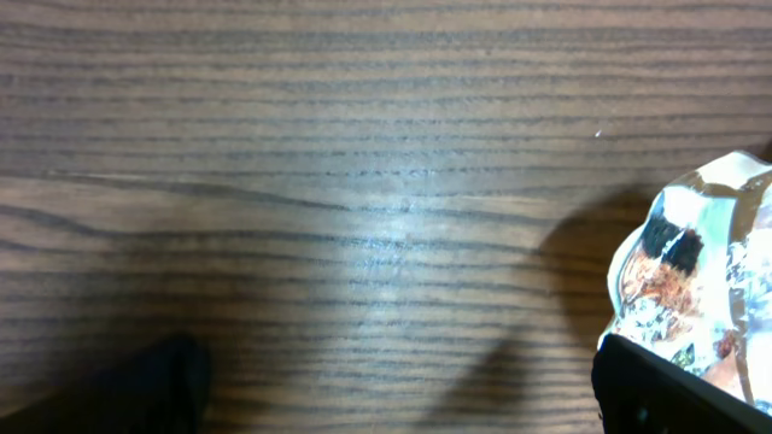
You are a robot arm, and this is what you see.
jaw alignment to the snack bag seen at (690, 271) (mm): right: 87; up: 10
the snack bag ahead of fingertips along the approach axis (mm): 22
